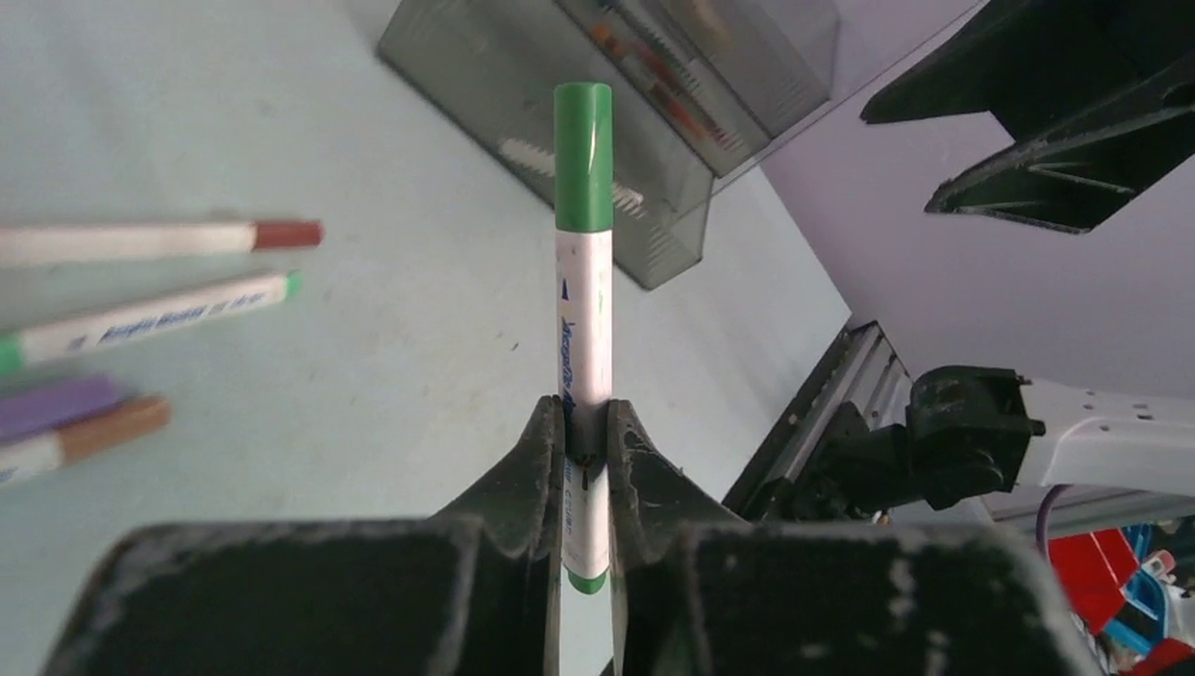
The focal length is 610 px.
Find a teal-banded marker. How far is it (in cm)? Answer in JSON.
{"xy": [582, 97], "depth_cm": 12.2}
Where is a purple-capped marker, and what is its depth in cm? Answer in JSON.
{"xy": [64, 402], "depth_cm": 18.6}
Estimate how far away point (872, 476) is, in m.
0.472
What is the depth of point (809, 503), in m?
0.462
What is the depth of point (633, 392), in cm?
39.4
